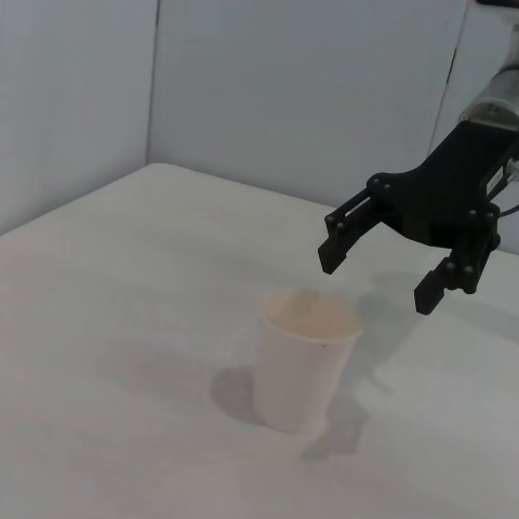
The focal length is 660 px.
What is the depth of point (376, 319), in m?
0.639
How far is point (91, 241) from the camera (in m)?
0.670
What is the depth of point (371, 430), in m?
0.477
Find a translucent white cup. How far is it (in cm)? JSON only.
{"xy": [317, 341], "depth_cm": 41.4}
